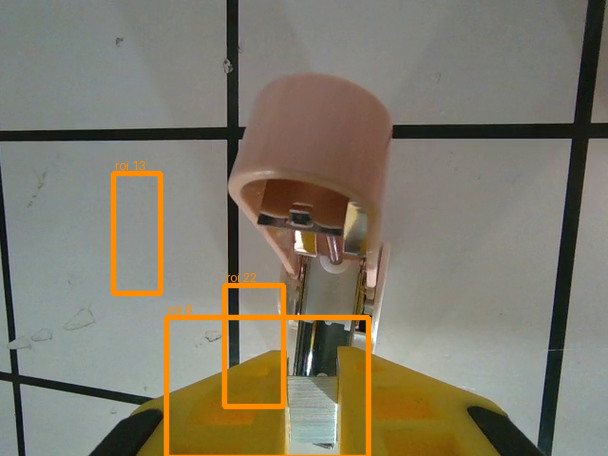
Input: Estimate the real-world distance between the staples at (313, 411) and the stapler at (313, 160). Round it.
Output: Looks like 0.07 m.
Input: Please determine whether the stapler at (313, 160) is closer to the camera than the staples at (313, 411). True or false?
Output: True.
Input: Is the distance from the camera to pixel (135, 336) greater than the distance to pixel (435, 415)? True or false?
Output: True.
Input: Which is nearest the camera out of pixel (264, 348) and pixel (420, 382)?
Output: The nearer one is pixel (420, 382).
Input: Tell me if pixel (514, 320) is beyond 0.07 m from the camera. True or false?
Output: True.
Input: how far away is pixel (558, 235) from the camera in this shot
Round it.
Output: Close to 0.10 m.
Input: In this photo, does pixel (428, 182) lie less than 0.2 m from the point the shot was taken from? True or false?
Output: True.
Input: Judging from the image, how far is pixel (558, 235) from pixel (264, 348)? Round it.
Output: Approximately 0.10 m.
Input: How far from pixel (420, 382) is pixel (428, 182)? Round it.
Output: Around 0.06 m, point to point.
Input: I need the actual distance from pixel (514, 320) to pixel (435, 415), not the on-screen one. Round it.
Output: Close to 0.06 m.
